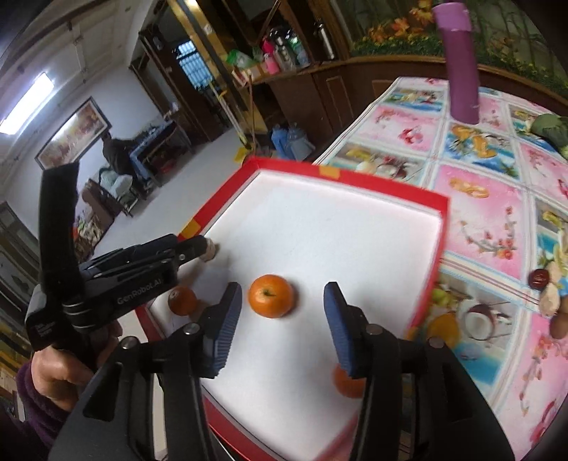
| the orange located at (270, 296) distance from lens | 15.8 cm |
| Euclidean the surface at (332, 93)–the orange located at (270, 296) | 144.7 cm |
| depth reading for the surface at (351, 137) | 30.5 cm |
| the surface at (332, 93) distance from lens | 118.4 cm |
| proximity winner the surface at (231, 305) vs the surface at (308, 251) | The surface at (231, 305) |
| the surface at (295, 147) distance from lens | 152.1 cm |
